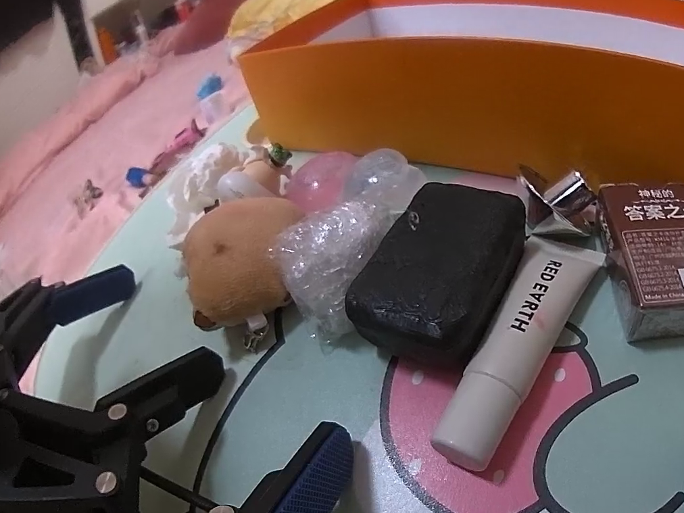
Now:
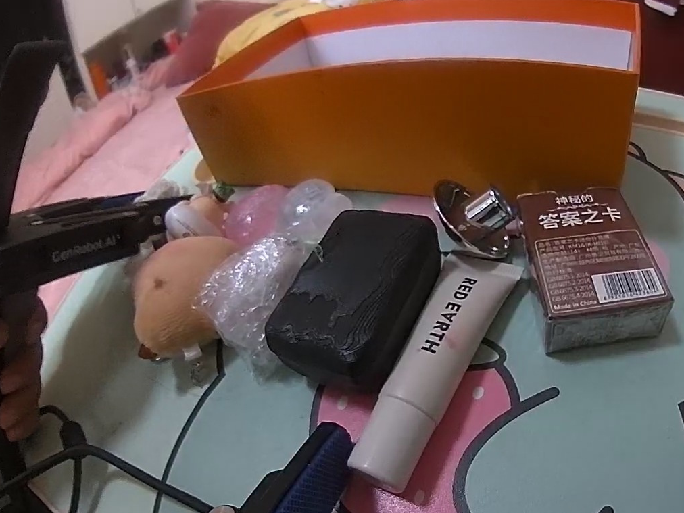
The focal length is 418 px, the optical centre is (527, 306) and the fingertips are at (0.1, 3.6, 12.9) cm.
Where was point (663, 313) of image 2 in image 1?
out of view
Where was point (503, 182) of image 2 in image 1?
[583, 170]
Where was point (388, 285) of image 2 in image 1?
[482, 260]
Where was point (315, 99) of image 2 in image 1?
[385, 68]
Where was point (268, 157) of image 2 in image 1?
[331, 123]
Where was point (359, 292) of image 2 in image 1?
[452, 265]
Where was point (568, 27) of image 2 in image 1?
[640, 22]
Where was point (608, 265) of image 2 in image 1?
out of view
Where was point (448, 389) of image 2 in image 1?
[535, 369]
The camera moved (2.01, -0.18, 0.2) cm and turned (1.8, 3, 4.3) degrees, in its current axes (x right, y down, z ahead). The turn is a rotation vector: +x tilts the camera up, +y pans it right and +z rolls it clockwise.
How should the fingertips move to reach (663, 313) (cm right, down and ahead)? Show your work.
Match in image 1: out of view, so can't triangulate
Depth ≈ 12.6 cm
Right of the camera ≈ 4.3 cm
Down from the camera ≈ 0.2 cm
Offset = (right, down, depth) − fingertips = (4.3, 0.2, 12.6) − (0.1, 3.6, 12.9) = (4.2, -3.4, -0.3) cm
Between the fingers? no
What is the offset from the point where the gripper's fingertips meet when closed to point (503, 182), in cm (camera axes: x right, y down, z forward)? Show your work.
Match in image 1: (583, 170)
Lens distortion: small
With the camera's turn undone = (583, 170) rotated by (-1.8, -3, -4.3) degrees = (551, 182)
Disparity in x = 551 − 503 = 48 px
Pixels from centre = 551 − 527 = 24 px
Depth = (focal length × move right − pixels from centre × move ahead) / disparity = (418 × 2.01 − 24 × 0.2) / 48 = (840.18 − 4.8) / 48 = 835.38 / 48 = 17.4 cm
Right of the camera = (x − centre x) × depth / focal length = (503 − 527) × 17.4 / 418 = -1.0 cm
Down from the camera = (y − centre y) × depth / focal length = (182 − 306) × 17.4 / 418 = -5.2 cm
Offset = (right, down, depth) − fingertips = (-1.0, -5.2, 17.4) − (0.1, 3.6, 12.9) = (-1.1, -8.8, 4.5) cm
Between the fingers? no
